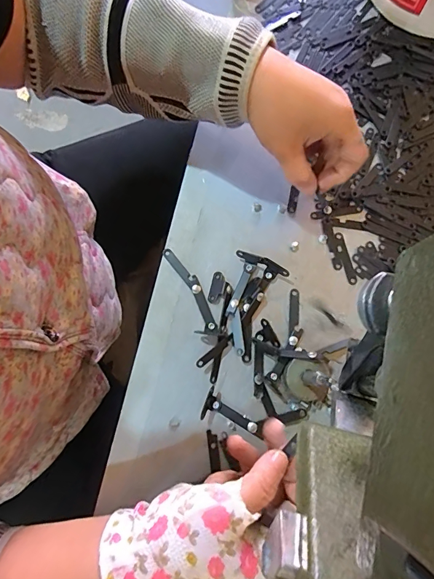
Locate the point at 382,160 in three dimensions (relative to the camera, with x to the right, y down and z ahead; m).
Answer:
(0.169, -0.131, 0.394)

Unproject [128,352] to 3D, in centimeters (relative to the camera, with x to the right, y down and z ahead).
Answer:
(-14.4, 10.2, 62.8)

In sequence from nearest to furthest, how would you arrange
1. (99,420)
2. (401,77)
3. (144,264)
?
(401,77) < (99,420) < (144,264)

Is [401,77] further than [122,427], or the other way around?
[401,77]

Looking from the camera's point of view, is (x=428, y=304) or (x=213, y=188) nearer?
(x=428, y=304)

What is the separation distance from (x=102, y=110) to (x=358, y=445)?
4.054 feet

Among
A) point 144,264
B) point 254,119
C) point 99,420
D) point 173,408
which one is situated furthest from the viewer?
point 144,264

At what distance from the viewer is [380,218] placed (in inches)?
14.98

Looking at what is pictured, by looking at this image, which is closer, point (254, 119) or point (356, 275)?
point (254, 119)

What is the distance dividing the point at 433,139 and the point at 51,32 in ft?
1.216

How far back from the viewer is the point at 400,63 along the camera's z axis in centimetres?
41.6

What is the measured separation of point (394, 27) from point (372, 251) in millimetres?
262

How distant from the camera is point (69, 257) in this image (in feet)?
1.099

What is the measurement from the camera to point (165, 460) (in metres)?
0.334

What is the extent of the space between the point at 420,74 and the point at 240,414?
0.401 m

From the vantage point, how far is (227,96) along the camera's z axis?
0.968ft

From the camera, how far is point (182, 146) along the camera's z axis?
1.885 ft

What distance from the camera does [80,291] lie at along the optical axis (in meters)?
0.337

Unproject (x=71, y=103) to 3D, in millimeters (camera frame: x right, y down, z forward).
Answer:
(-442, -563, 1169)

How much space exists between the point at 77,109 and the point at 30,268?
107.7 cm

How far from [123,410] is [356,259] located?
25.7 centimetres

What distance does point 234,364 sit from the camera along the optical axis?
34.9cm

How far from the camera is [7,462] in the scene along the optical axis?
0.926 feet
